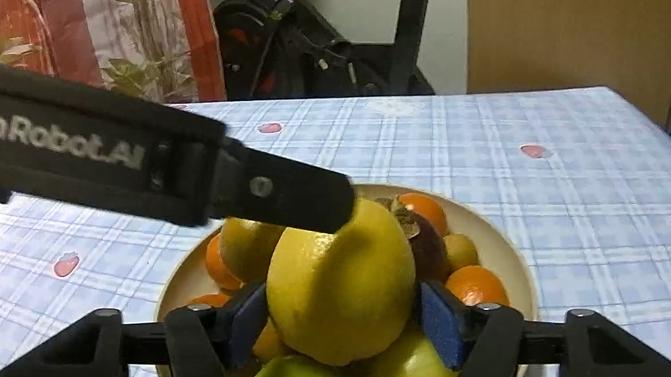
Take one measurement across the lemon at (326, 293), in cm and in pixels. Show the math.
True size: about 4.8 cm
Edges: (271, 316), (412, 258)
Size in the image = sqrt((412 - 271)^2 + (316 - 258)^2) = 152 px
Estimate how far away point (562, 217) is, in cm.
27.6
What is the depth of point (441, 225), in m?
0.24
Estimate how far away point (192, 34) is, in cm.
116.1
